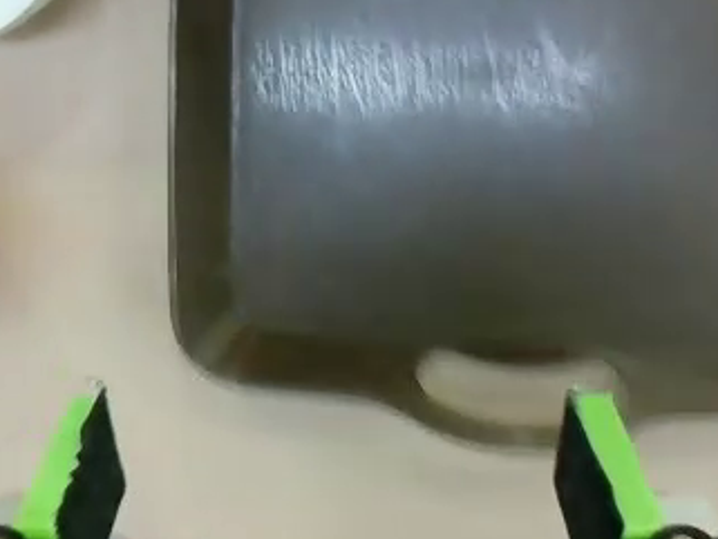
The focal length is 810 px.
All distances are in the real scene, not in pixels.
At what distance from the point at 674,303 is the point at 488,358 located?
0.083m

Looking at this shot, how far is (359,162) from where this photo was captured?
0.328 metres

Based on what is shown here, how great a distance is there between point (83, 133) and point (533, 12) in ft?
0.658

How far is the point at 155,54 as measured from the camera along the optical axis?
1.087 feet

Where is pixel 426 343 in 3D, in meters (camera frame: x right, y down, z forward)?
(0.029, 0.032, 0.343)

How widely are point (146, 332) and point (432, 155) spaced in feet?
0.496

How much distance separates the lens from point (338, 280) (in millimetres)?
341

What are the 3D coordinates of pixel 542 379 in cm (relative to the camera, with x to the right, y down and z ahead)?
(7.8, 4.7, 33.9)

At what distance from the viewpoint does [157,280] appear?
1.161ft

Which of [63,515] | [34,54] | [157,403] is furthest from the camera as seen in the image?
[157,403]

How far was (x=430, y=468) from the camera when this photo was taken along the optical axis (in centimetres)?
36.0

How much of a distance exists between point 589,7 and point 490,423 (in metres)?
0.172

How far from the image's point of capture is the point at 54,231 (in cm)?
35.5

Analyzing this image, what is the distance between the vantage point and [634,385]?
326mm

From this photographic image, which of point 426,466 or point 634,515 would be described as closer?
point 634,515

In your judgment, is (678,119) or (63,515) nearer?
(63,515)

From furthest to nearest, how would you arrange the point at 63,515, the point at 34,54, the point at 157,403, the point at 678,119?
the point at 157,403 > the point at 34,54 > the point at 678,119 > the point at 63,515

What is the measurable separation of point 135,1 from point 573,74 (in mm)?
188

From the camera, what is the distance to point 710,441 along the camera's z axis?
34.4cm

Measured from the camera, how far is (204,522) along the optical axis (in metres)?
0.379

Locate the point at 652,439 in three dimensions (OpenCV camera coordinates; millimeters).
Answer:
(132, 79, 347)

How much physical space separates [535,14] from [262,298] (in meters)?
0.164

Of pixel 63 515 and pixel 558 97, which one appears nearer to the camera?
pixel 63 515
